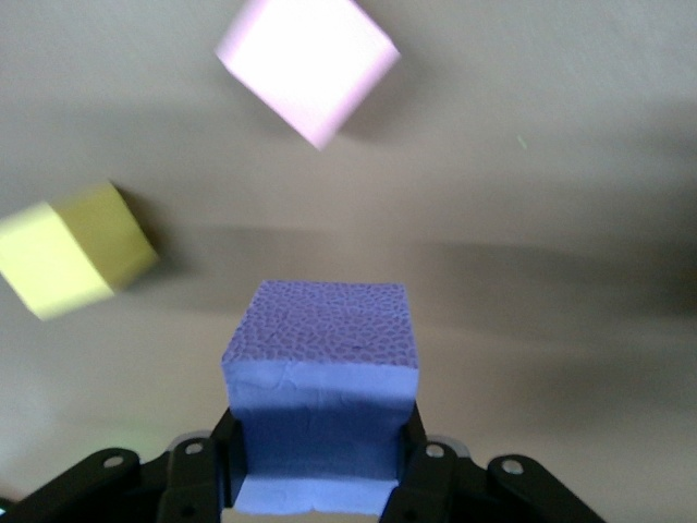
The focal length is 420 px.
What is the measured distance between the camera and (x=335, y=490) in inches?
5.50

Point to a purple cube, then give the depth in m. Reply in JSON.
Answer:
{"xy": [320, 375], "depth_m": 0.125}

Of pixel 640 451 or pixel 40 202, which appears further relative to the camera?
pixel 640 451

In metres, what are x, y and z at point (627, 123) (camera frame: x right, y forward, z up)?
(0.164, 0.248, 0.085)

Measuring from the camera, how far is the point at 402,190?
278mm

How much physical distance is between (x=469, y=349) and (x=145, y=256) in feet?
0.830

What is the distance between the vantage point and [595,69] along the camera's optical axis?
0.238 meters

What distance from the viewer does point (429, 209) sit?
28.2 centimetres

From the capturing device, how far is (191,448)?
11.4 cm

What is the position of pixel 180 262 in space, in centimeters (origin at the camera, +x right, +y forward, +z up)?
(-12.9, 31.7, 0.3)

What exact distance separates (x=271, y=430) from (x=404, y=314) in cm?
6.0

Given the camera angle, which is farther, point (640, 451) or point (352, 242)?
point (640, 451)

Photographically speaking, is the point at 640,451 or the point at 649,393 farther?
the point at 640,451

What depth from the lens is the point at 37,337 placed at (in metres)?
0.362

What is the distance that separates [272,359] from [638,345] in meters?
0.300

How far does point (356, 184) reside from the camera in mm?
279

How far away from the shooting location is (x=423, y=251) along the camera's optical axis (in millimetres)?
294

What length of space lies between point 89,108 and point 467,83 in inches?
9.54
